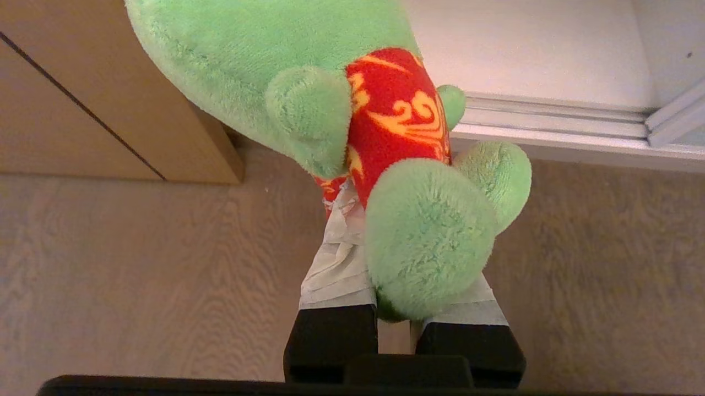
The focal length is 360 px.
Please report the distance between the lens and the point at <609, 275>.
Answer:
71.8 centimeters.
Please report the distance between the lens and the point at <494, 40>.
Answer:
80.9 centimeters.
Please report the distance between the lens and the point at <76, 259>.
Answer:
67.2 centimeters.
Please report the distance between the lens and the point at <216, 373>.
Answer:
62.4 centimeters.
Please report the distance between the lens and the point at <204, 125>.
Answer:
52.5 centimeters.
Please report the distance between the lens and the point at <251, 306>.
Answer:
66.2 centimeters.
